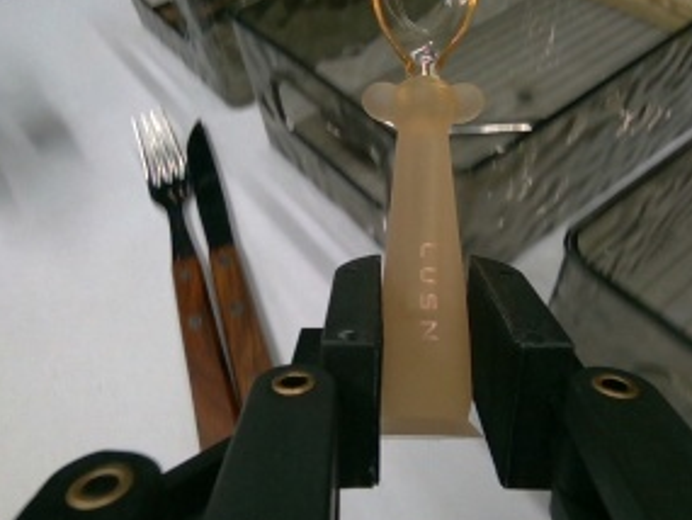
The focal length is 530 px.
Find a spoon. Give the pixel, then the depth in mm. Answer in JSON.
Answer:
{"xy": [428, 270], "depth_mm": 95}

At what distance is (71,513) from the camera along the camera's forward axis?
0.177 ft

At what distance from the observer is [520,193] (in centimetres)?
19.1

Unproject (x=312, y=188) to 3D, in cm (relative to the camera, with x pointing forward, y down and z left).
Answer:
(27.2, -3.7, 1.7)

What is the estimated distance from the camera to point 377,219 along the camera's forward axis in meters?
0.23

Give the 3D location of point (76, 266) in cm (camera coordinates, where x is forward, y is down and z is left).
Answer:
(26.2, 0.3, 13.1)

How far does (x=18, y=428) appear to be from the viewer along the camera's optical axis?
0.701 feet

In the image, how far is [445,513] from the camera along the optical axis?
0.17m

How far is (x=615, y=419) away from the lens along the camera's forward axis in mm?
60

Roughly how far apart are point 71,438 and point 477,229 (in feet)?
0.57

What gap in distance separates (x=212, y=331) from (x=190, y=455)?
0.157ft

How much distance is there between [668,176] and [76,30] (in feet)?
1.39

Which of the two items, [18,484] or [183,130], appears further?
[183,130]

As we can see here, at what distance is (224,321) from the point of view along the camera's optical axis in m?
0.22

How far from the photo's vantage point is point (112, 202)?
286 mm

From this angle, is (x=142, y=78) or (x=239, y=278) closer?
(x=239, y=278)

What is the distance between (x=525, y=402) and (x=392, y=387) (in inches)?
0.96

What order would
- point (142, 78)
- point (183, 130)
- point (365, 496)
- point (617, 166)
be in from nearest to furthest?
point (365, 496) → point (617, 166) → point (183, 130) → point (142, 78)
